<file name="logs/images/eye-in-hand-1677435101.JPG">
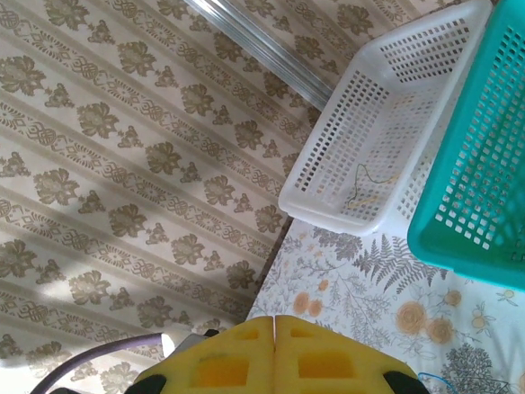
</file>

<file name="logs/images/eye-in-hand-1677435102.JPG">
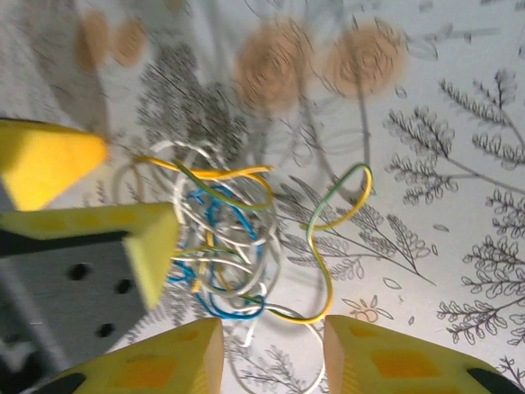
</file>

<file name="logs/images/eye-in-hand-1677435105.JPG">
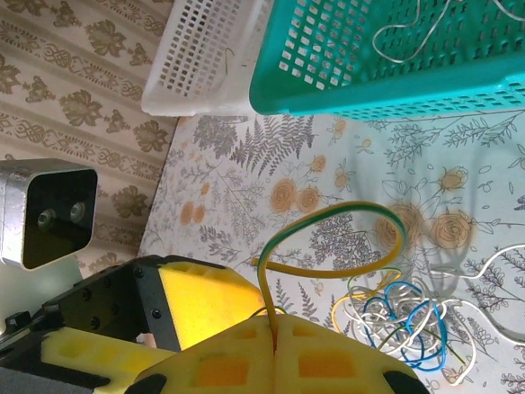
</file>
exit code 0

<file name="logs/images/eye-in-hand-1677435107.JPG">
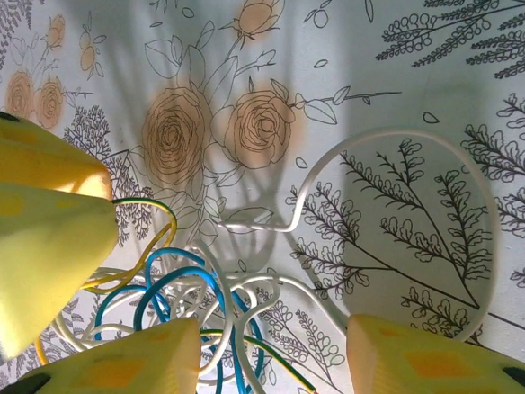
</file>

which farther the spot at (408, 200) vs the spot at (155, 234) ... the spot at (155, 234)
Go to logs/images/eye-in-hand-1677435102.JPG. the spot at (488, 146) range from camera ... 11 cm
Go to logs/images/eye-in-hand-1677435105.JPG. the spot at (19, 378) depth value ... 11 cm
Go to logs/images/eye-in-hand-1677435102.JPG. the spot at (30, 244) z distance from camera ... 10 cm
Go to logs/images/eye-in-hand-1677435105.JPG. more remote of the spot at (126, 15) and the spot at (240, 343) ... the spot at (126, 15)
